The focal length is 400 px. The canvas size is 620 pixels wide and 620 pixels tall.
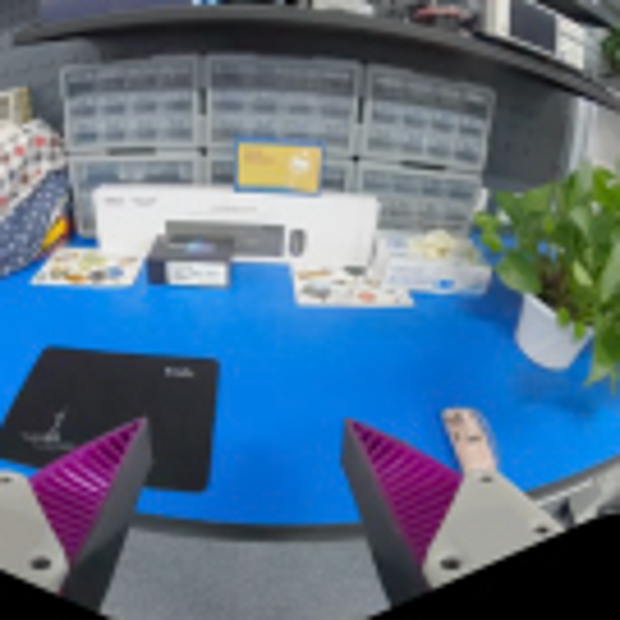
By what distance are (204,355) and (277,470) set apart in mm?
206

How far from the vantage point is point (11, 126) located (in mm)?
630

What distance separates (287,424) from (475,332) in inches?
14.69

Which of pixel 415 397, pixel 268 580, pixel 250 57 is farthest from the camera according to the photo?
pixel 268 580

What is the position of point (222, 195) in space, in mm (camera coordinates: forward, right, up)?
(683, -152, 204)

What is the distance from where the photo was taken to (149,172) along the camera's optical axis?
70.2 cm

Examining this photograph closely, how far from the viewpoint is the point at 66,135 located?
2.087 feet

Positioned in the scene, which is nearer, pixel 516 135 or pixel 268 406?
pixel 268 406

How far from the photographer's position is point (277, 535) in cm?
35.9

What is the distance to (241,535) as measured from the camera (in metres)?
0.35

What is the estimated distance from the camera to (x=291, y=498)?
0.38 meters

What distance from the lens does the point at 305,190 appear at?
69.1 cm

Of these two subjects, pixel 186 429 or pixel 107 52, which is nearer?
pixel 186 429

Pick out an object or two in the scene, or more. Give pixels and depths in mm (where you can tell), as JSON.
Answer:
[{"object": "potted green plant", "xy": [585, 254]}, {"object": "blue table mat", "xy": [277, 378], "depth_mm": 521}, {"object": "white box", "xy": [199, 222], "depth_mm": 707}]

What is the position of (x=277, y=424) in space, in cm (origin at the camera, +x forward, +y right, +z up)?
(45.8, -3.4, -13.5)

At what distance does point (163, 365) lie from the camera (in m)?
0.51

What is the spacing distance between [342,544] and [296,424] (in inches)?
33.42

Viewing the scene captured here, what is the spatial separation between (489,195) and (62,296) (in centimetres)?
101.4
